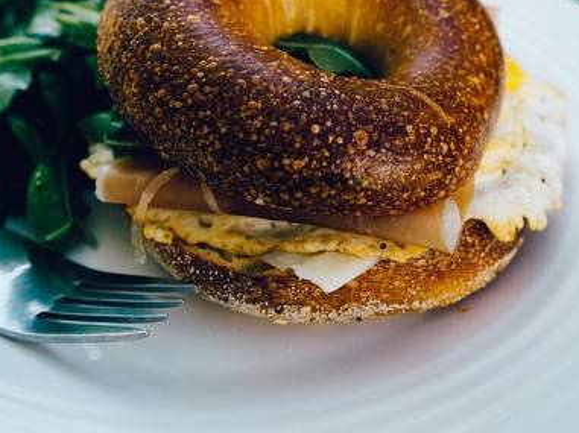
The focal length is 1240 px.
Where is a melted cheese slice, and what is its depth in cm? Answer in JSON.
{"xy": [321, 268], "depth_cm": 29.7}
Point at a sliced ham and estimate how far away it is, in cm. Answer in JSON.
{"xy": [199, 198], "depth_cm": 30.9}
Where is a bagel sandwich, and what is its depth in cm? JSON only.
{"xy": [310, 132], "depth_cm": 28.5}
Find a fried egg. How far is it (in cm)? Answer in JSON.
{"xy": [493, 201], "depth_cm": 31.2}
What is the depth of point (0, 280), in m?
0.32
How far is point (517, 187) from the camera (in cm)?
31.7
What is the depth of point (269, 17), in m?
0.34
